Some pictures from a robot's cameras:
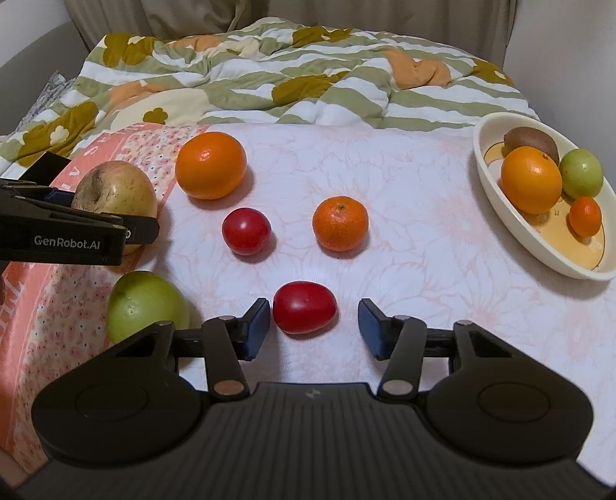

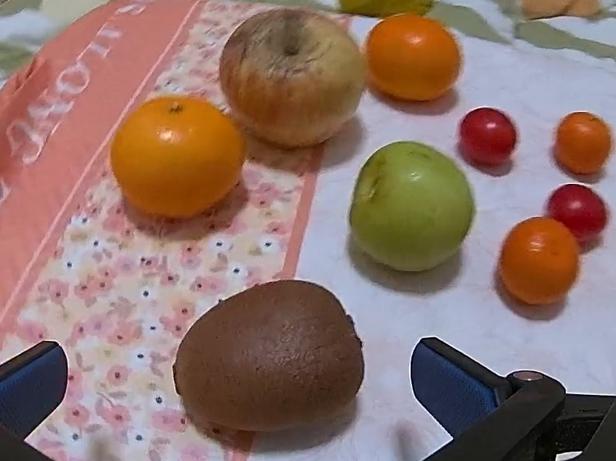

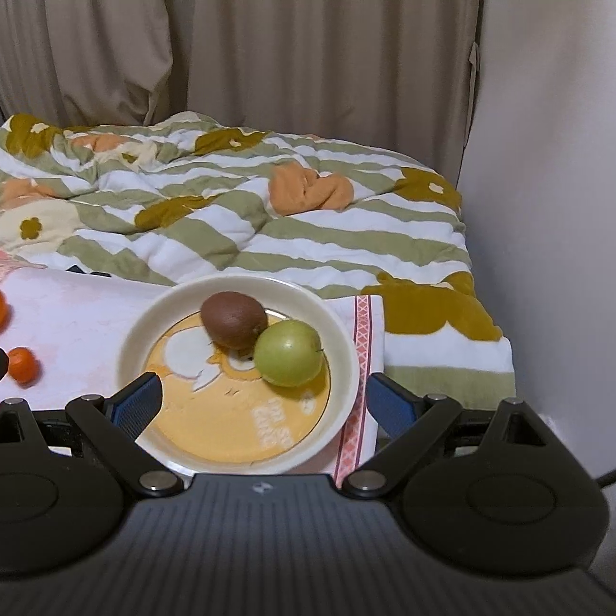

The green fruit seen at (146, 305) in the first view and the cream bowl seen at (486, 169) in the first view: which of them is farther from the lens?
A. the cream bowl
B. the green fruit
A
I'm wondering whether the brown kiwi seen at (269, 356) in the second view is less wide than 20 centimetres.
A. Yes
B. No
A
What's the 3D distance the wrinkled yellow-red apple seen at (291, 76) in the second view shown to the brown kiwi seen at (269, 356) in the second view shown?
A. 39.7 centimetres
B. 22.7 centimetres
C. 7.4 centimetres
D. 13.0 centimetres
D
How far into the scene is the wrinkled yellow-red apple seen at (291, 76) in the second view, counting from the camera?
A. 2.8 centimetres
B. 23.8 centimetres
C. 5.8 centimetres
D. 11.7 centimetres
B
